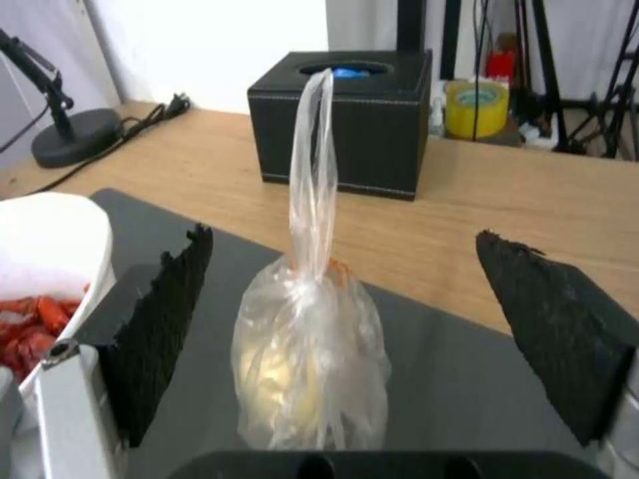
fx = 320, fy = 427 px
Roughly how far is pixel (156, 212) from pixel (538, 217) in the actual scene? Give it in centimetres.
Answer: 42.9 centimetres.
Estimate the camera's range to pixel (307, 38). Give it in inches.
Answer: 19.9 inches.
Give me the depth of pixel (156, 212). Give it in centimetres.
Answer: 40.9 centimetres.
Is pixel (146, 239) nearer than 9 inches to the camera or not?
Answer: No.
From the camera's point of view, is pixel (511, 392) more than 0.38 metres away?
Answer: No.
